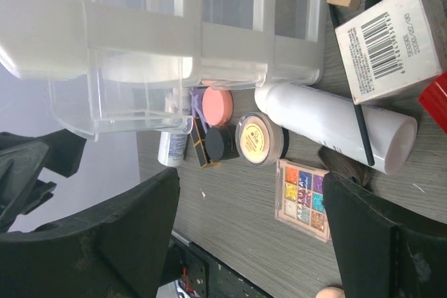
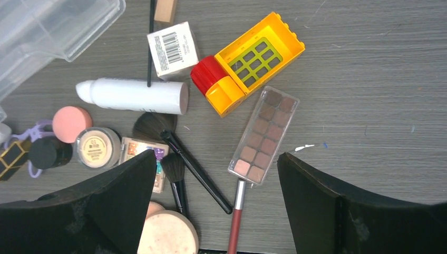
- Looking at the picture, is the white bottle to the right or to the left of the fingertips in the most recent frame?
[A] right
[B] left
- [B] left
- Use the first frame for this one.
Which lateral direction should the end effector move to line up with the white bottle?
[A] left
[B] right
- [B] right
